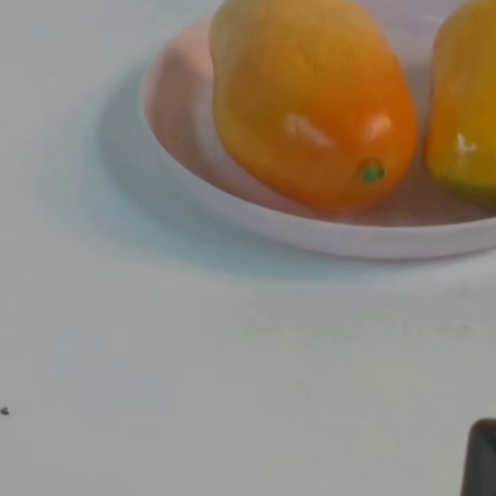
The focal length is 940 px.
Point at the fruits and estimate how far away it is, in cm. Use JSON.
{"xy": [310, 91], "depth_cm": 30.1}
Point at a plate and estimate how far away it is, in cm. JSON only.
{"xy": [182, 104], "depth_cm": 38.3}
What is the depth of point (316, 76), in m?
0.303
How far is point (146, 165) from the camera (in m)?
0.374
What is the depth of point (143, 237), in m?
0.342
